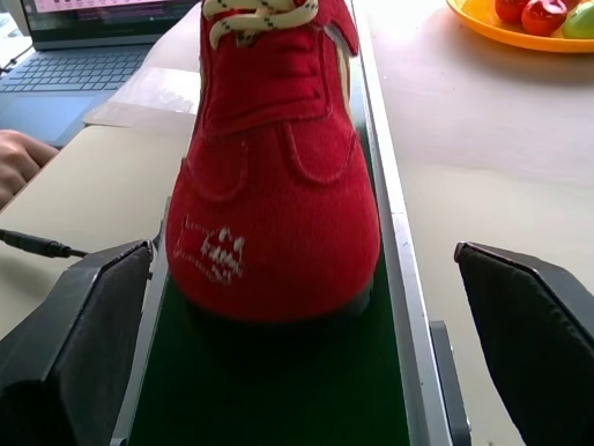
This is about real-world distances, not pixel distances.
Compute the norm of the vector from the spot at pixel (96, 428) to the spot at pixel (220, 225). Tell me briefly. That's roughly 0.060 metres.
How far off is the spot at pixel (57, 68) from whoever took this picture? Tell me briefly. Approximately 0.686 metres.
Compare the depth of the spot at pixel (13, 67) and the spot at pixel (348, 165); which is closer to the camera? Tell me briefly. Going with the spot at pixel (348, 165).
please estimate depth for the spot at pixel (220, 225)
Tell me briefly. Estimated at 0.118 metres.
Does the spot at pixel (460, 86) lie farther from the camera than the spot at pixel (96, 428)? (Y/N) Y.
